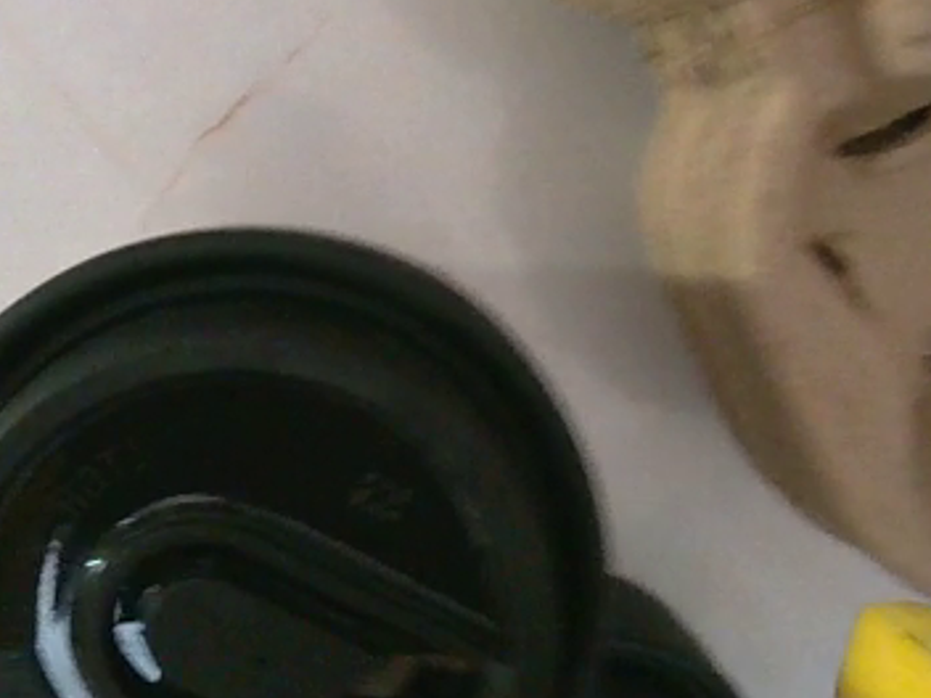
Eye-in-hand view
One statement says the black lid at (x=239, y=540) is right of the image centre; another says it is left. Which should be rejected, the first or the second?

the first

If the camera had to face the black lid squarely, which way would it rotate, left or right?

left

